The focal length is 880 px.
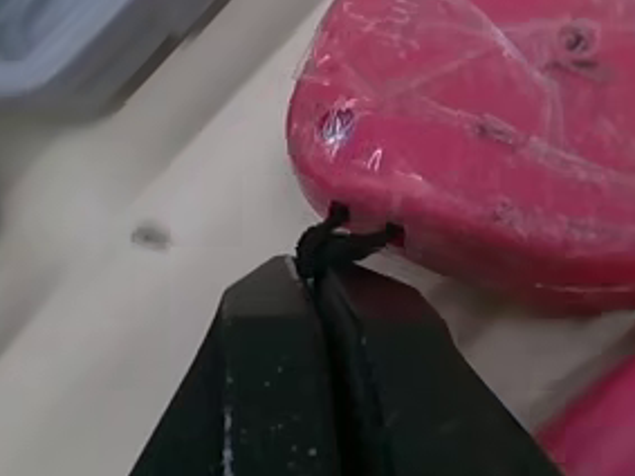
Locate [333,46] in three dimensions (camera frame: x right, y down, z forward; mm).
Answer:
(2, -24, 107)

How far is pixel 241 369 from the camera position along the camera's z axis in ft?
0.228

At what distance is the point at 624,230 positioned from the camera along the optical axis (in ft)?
0.315

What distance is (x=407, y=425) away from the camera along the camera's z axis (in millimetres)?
66

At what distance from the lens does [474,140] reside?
0.100 meters

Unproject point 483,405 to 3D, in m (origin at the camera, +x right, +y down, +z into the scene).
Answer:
(0.014, 0.014, 0.077)

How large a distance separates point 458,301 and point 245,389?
5.7cm

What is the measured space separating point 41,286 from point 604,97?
83mm

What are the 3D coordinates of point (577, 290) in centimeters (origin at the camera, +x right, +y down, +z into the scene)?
(2.9, 0.6, 10.2)

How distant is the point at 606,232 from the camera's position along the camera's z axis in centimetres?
9.6

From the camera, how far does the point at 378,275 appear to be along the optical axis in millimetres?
99

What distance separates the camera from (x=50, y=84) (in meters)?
0.120

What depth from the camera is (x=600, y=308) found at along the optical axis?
0.364ft

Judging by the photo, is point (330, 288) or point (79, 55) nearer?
point (330, 288)

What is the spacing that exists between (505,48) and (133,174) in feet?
0.190

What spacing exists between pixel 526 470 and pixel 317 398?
0.71 inches

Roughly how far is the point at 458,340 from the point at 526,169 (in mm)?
28

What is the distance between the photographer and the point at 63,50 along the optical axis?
119 millimetres
